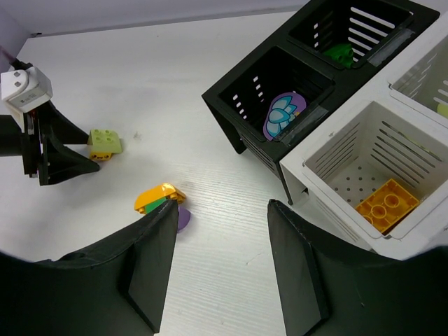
**Question:** Reading this image like a line of Arabic text, which would you reach first, the orange brick at <385, 204> or the purple brick at <283, 114>?
**Answer:** the orange brick

**Question:** If the photo is revealed on screen with a downward wipe, which of the purple brick at <283, 114> or the green brick at <339, 52> shows up first?
**Answer:** the green brick

**Question:** Suppose a grasp at the current spot misses the orange brick at <385, 204>. Seen from the camera, which side of the orange brick at <385, 204> did the empty grasp land on, right or left?
**Answer:** left

